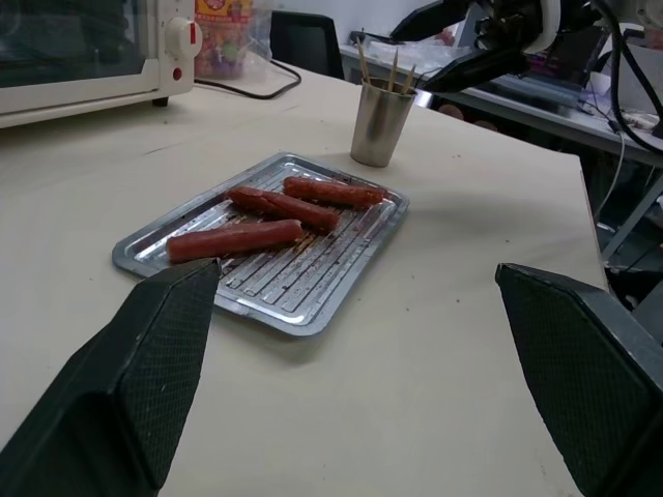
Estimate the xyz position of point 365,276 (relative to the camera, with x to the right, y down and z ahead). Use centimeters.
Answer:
(2.7, 1.9, 29.7)

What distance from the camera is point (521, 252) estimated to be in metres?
0.39

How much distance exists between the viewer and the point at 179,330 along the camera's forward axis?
76mm

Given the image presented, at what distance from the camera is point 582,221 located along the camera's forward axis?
49.4cm

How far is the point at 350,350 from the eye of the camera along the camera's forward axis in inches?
9.17

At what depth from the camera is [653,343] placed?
0.206 ft

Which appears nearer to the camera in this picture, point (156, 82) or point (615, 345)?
point (615, 345)

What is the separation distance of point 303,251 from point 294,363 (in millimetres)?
105

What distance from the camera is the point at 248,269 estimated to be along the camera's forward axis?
0.27 meters

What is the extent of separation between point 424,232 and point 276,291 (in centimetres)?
17.7

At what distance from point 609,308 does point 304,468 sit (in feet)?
0.47

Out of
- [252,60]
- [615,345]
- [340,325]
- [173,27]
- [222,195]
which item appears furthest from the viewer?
[252,60]

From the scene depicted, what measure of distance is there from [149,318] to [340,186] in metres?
0.32

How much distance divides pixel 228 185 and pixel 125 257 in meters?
0.13

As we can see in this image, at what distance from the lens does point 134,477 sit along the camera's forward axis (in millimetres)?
64

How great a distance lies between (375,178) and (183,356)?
0.41 m

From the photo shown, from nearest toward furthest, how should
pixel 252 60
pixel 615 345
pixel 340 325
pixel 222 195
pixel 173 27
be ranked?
pixel 615 345 < pixel 340 325 < pixel 222 195 < pixel 173 27 < pixel 252 60

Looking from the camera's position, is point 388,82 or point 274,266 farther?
point 388,82

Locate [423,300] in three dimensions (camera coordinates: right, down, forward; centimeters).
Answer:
(6.7, 3.5, 28.8)

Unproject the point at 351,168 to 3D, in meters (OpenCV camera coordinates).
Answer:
(0.029, -0.099, 0.487)

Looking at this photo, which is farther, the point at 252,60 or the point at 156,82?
the point at 252,60

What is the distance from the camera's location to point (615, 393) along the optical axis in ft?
0.20

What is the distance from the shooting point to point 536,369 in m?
0.08
